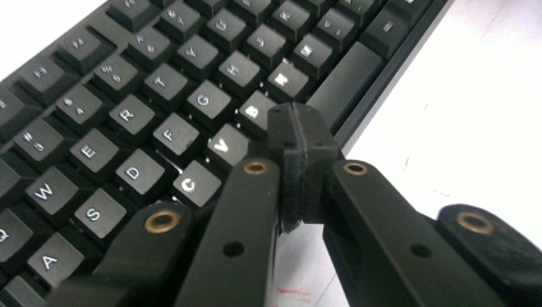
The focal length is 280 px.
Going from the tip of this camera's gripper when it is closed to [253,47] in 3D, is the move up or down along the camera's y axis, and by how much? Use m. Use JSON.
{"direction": "up", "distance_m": 0.041}

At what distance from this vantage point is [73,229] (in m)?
0.10

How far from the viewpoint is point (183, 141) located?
4.16 inches

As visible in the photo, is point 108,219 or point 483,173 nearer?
point 108,219

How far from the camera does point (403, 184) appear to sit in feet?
0.41

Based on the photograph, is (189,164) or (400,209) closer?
(400,209)

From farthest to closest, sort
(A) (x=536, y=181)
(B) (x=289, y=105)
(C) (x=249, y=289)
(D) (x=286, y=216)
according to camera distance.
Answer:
(A) (x=536, y=181)
(B) (x=289, y=105)
(D) (x=286, y=216)
(C) (x=249, y=289)

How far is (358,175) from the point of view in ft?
0.24

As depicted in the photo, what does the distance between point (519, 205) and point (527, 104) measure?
0.184 feet

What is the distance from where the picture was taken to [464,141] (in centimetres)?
13.4

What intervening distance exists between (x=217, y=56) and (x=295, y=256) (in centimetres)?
9.0

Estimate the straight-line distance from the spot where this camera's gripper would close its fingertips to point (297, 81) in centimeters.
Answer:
2.8

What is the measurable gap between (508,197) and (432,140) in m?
0.04

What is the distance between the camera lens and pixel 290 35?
0.414ft

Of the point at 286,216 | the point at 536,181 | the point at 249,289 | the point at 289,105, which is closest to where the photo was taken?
the point at 249,289

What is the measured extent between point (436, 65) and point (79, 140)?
0.568ft

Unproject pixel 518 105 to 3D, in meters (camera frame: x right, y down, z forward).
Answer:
(0.128, -0.025, 0.142)

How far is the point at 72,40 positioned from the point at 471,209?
154 millimetres

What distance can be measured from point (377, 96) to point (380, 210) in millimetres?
77

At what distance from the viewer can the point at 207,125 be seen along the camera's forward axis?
111mm

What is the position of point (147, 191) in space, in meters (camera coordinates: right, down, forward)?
(-0.044, 0.014, 0.099)

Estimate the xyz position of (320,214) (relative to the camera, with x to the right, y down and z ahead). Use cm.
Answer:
(1.5, 1.9, 8.5)

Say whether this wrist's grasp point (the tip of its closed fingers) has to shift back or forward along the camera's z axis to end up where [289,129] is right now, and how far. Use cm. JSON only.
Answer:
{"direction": "back", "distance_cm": 1.9}

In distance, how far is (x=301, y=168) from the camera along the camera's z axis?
81 mm

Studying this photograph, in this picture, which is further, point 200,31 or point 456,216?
point 200,31

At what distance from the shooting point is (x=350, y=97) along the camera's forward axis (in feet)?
0.39

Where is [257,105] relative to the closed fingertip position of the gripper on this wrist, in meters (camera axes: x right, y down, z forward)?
(-0.010, -0.015, 0.005)
